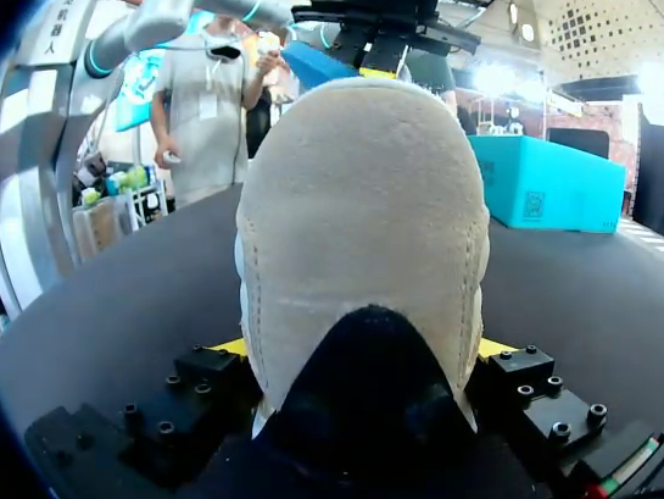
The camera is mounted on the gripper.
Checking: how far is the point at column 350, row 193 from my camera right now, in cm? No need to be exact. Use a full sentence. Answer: Relative to the camera, the point at column 350, row 193 sits at a depth of 6 cm.
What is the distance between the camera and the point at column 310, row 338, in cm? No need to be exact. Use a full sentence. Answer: The depth of the point at column 310, row 338 is 6 cm.
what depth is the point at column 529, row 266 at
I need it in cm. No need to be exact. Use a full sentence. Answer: The distance between the lens and the point at column 529, row 266 is 21 cm.
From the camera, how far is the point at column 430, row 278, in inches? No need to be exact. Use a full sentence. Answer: The point at column 430, row 278 sits 2 in from the camera.
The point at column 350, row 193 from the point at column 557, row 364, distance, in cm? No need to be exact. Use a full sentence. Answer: Between the point at column 350, row 193 and the point at column 557, row 364, the distance is 15 cm.
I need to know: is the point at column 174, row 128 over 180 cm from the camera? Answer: no
